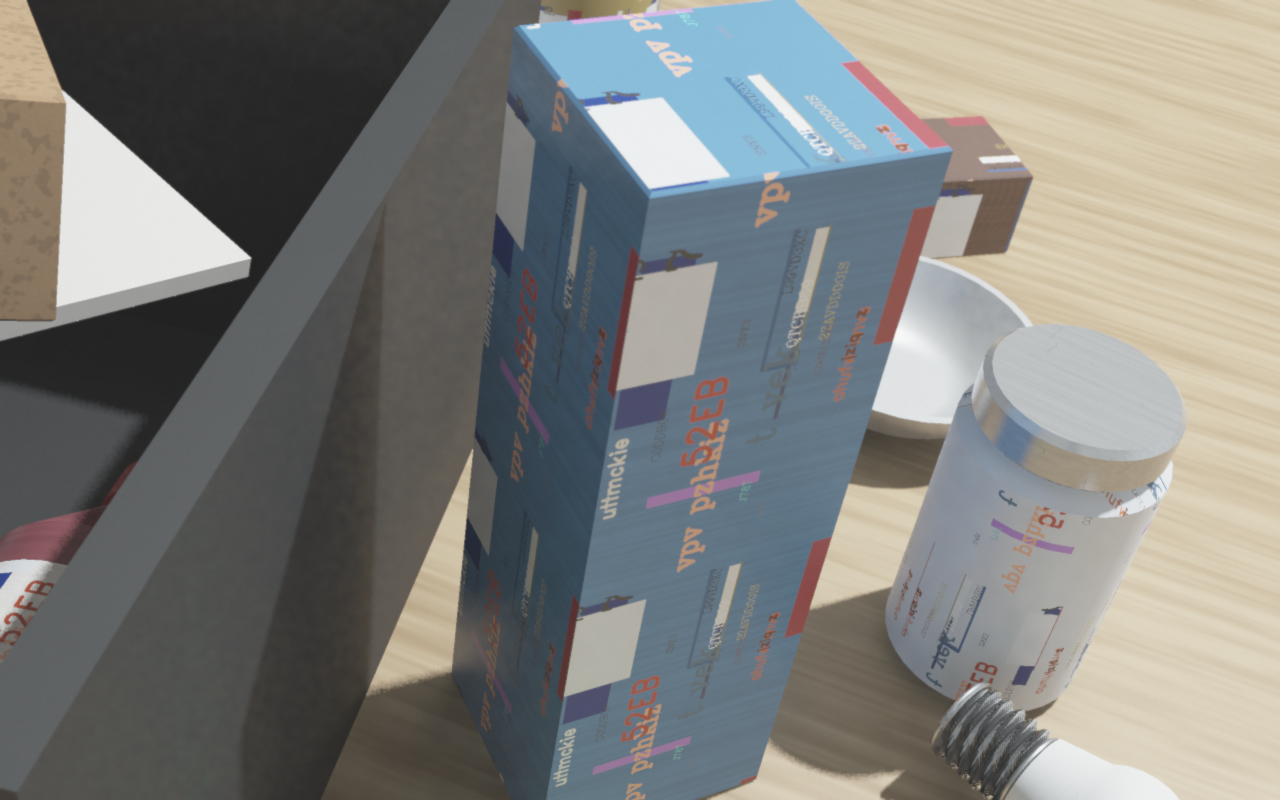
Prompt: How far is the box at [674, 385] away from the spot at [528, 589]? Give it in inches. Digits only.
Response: 3.4

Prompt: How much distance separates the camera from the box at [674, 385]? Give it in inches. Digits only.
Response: 12.5

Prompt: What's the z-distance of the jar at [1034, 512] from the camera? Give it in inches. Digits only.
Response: 16.4

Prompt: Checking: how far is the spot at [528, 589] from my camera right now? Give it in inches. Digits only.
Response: 14.9

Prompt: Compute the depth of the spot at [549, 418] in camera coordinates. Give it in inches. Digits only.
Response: 13.6

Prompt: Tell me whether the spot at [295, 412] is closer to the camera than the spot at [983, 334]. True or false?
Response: True.

